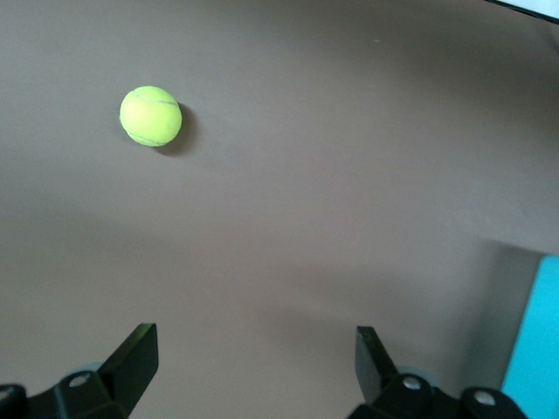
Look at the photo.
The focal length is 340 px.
Find the left/right offset of the tennis ball relative to the tips of the gripper. Measure in centimetres. Round it. Write numbers in words. -> Left thirteen centimetres
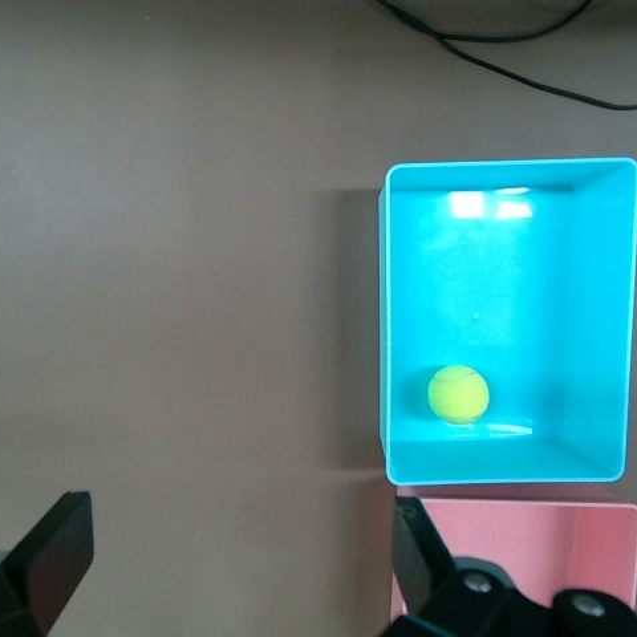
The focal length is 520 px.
Find the left/right offset of the tennis ball relative to the tips of the gripper. Measure in centimetres. Round it. Write numbers in words. -> Right twenty-one centimetres
